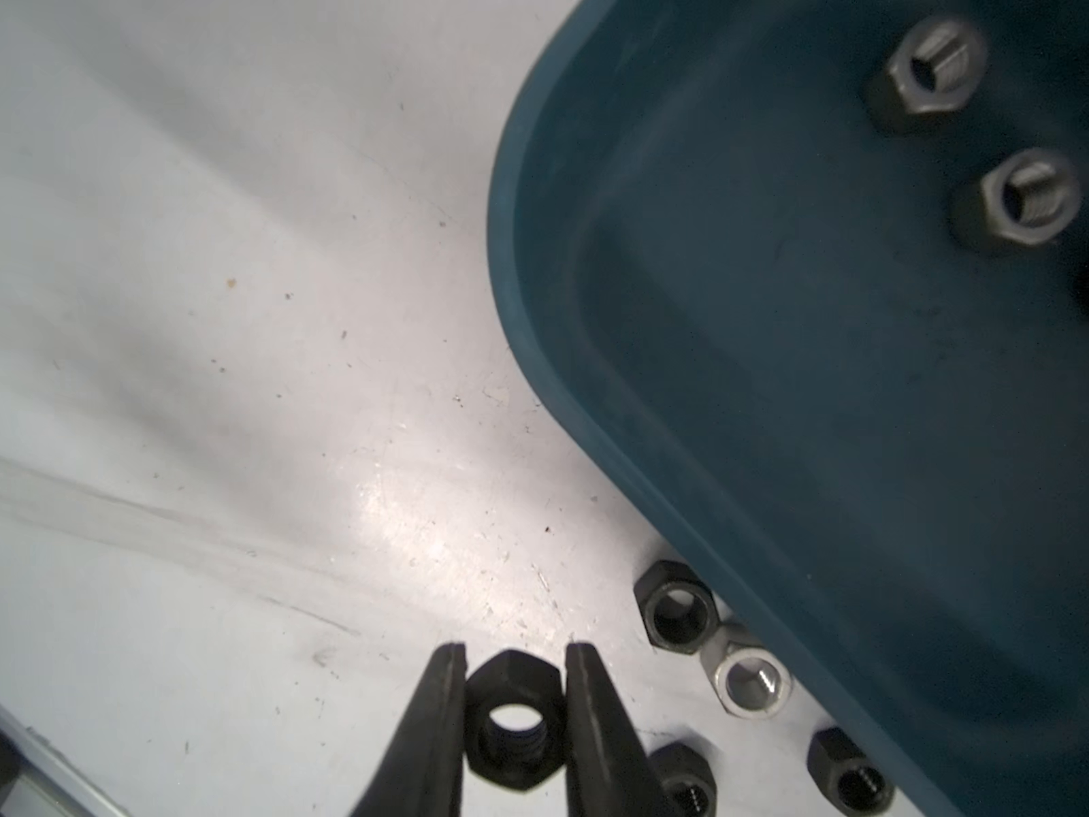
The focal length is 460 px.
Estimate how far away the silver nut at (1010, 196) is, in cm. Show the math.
Real size ≈ 2.3 cm
Edge pixels: (993, 168), (1041, 244)
Size in the image = sqrt((1041 - 993)^2 + (244 - 168)^2) = 90 px
Depth = focal length * real size / size in the image = 460 * 2.3 / 90 = 11.8 cm
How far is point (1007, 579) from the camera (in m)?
0.145
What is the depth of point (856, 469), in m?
0.146
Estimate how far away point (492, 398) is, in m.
0.157
